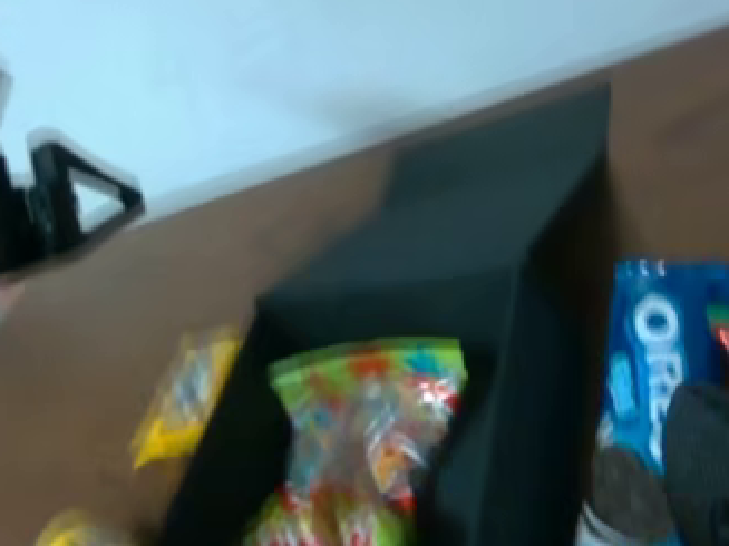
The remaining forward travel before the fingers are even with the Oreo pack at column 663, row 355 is 19.3 centimeters.
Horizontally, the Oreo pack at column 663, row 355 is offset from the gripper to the right.
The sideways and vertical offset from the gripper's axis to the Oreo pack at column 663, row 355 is 16.2 centimeters right and 13.8 centimeters down.
